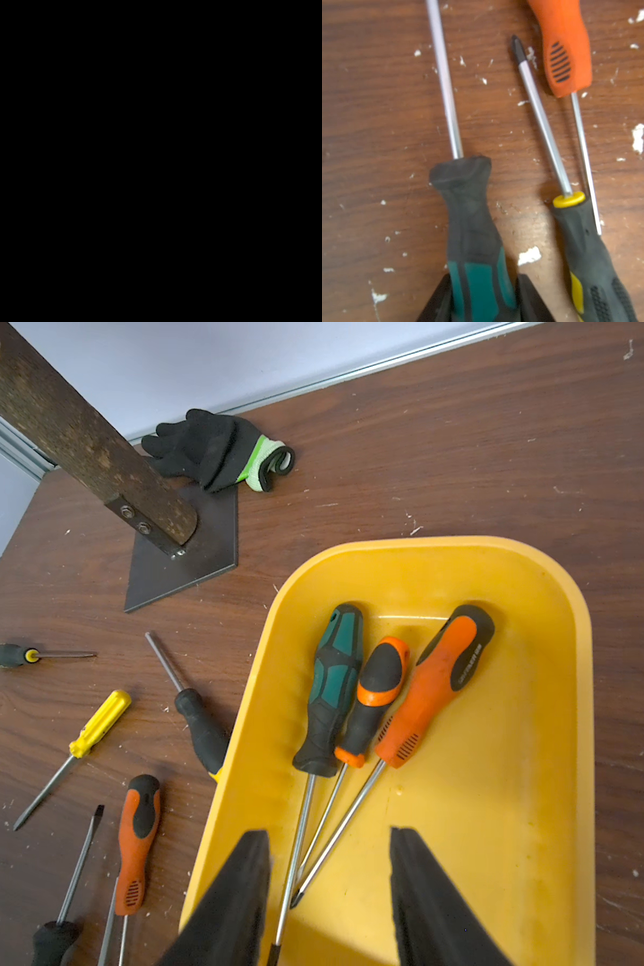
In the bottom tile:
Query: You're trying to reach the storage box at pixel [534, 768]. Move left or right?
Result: right
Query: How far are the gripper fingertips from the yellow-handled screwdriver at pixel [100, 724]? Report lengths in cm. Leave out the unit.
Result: 31.1
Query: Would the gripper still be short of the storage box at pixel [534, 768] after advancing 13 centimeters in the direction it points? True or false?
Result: false
